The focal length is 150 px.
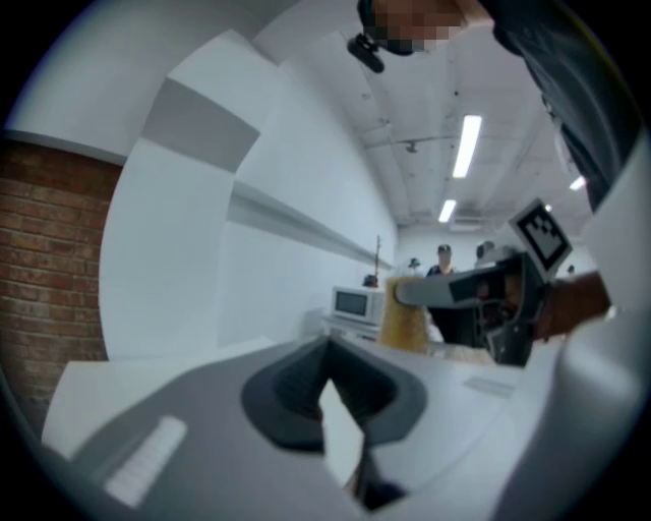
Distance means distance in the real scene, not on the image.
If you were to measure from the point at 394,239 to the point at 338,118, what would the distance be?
3.429m

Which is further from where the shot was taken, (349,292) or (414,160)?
(414,160)

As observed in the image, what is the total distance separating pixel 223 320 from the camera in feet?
2.175

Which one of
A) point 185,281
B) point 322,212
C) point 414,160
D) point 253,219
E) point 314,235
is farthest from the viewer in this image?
point 414,160

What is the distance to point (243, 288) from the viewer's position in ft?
2.514

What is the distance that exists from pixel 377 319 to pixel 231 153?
119.4 cm

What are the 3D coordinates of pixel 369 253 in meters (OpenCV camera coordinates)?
(0.665, -0.082, 2.294)

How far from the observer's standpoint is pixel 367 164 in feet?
6.799

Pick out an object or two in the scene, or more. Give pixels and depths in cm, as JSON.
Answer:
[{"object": "scrubber", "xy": [407, 321], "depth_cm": 14.1}]

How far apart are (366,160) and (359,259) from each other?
1.519 m

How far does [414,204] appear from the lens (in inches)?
144.96

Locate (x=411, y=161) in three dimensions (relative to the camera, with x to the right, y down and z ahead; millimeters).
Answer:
(1533, -1767, 2281)

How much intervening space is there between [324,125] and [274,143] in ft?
2.377

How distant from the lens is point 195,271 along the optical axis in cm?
43.4

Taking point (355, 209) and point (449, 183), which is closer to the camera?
point (355, 209)

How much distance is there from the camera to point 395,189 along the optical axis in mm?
2980

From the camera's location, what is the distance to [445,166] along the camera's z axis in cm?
216.8

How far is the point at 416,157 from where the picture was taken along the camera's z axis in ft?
7.104
